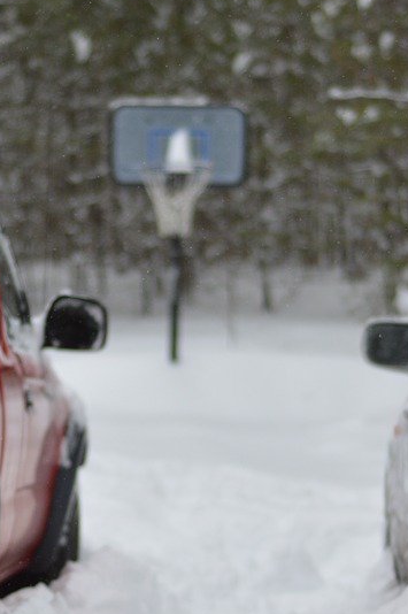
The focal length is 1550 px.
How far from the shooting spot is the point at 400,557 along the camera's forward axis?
283 inches

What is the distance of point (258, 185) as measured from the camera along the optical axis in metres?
38.9

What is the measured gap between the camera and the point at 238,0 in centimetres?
3186

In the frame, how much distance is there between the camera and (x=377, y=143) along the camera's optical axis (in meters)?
20.9

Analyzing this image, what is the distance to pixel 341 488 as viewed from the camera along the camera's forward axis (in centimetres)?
1312

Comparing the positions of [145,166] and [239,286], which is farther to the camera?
[239,286]

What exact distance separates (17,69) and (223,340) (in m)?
7.77

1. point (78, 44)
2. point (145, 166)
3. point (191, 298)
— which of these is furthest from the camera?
point (191, 298)

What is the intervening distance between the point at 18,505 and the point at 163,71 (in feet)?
85.3

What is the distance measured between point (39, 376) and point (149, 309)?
2988 cm

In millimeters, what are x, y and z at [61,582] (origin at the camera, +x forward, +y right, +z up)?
(7684, -713, -1375)

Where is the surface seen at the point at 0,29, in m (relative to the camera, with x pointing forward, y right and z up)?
(34.28, -4.43, 6.02)

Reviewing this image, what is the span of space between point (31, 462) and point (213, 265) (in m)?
32.9

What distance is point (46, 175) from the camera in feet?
115

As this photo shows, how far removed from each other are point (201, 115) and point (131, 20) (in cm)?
959

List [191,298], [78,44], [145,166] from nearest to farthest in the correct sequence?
[145,166] < [78,44] < [191,298]

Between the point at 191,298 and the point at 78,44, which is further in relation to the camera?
the point at 191,298

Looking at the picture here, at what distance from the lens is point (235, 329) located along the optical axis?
3351cm

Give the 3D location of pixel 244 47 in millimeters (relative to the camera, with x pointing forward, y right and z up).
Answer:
(33839, 860, 5539)

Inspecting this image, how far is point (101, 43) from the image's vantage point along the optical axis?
30892 mm

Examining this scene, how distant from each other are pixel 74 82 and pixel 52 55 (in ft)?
8.70

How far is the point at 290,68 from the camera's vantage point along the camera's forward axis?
34896mm

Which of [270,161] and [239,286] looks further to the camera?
[239,286]
